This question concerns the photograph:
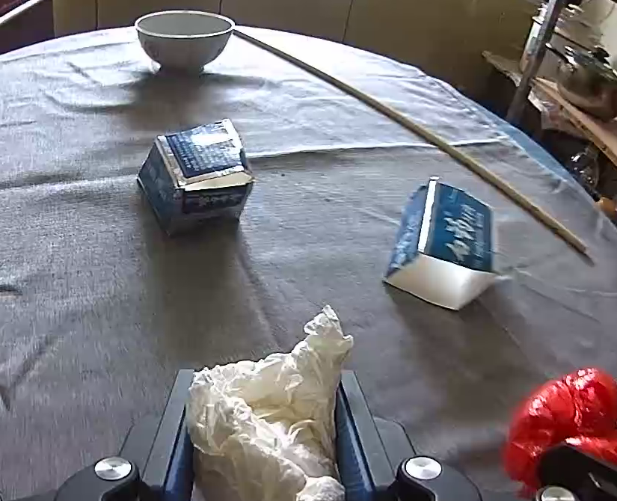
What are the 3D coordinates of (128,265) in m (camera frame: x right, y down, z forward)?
(-0.113, 0.009, 0.272)

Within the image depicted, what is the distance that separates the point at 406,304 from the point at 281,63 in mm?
404

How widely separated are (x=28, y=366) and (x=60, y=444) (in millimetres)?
50

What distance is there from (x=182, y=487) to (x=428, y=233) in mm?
243

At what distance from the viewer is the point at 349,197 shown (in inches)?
14.60

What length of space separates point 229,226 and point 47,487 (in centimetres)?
20.7

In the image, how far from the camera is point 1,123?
0.367 m

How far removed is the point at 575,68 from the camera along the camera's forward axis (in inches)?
32.30

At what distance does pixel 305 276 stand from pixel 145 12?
140.3 cm

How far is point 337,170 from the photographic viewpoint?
397 mm

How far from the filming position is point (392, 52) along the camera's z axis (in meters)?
1.482

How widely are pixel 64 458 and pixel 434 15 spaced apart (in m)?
1.623

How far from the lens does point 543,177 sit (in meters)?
0.469

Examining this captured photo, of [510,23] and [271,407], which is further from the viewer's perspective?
[510,23]

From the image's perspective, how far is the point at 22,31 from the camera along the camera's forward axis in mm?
798

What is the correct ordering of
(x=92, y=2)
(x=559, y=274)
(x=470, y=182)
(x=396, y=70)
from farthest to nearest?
(x=92, y=2)
(x=396, y=70)
(x=470, y=182)
(x=559, y=274)

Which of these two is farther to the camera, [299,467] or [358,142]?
[358,142]

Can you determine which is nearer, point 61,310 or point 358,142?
point 61,310

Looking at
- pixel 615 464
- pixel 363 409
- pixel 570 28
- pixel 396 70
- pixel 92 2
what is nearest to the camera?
pixel 363 409

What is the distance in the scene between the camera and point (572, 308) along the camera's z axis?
329 mm

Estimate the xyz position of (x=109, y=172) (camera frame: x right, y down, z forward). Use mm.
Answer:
(-156, -63, 336)

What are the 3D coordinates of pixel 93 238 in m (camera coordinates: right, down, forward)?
(-0.143, -0.008, 0.283)

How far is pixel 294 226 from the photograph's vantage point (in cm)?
33.0
